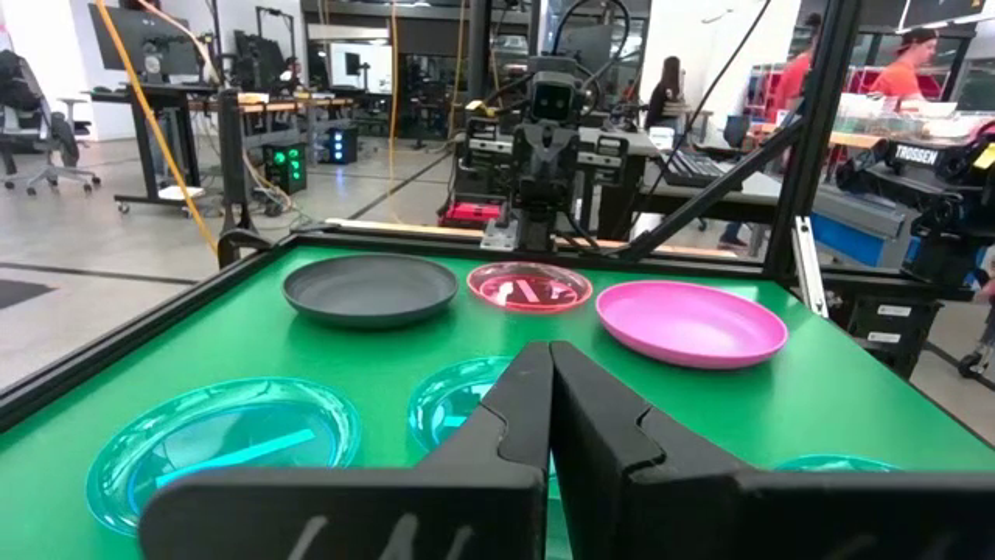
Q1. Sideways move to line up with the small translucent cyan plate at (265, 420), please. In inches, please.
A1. Left 7.1 inches

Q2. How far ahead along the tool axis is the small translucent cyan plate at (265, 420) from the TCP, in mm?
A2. About 205 millimeters

